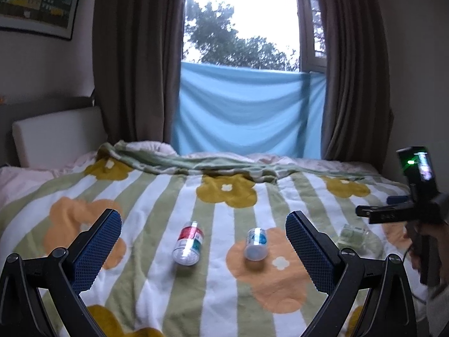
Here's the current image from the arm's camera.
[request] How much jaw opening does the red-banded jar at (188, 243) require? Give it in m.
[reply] 0.06m
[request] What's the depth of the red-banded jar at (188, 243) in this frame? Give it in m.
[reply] 0.43m
